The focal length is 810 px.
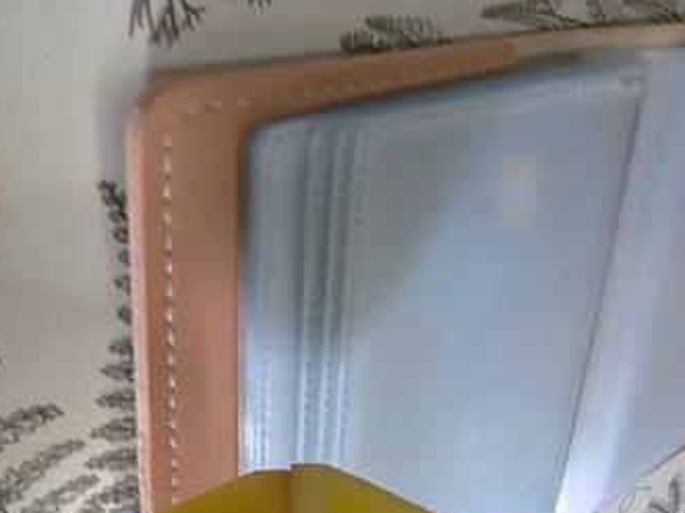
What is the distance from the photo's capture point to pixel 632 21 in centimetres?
13.6

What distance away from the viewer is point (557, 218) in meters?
0.128

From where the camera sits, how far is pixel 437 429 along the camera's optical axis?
0.414 feet

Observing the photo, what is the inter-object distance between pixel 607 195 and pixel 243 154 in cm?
7.3

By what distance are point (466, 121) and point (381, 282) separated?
2.4cm

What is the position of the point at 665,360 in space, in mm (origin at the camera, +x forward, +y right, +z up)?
(177, 68, -22)

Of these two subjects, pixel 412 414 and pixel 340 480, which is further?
pixel 412 414

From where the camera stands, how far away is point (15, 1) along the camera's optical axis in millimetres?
71

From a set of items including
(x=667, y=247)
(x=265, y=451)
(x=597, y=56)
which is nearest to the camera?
(x=265, y=451)

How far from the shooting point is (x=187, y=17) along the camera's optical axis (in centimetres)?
8.3

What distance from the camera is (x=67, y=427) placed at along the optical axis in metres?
0.093

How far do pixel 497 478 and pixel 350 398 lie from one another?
0.045m

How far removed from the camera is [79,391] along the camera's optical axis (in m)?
0.092

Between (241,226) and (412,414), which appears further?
(412,414)

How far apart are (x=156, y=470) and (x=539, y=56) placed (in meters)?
0.080

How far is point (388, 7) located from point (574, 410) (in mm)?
89

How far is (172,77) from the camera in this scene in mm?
84

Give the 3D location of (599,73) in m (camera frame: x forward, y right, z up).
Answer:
(0.126, 0.039, 0.028)

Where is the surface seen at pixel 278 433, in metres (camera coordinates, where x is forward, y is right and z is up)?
(0.107, -0.009, -0.023)

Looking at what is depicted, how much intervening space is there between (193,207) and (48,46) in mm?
23

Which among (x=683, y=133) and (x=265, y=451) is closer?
(x=265, y=451)

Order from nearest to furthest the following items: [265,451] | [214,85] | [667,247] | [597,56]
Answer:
[214,85] < [265,451] < [597,56] < [667,247]

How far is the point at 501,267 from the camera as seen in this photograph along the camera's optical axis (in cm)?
12.2
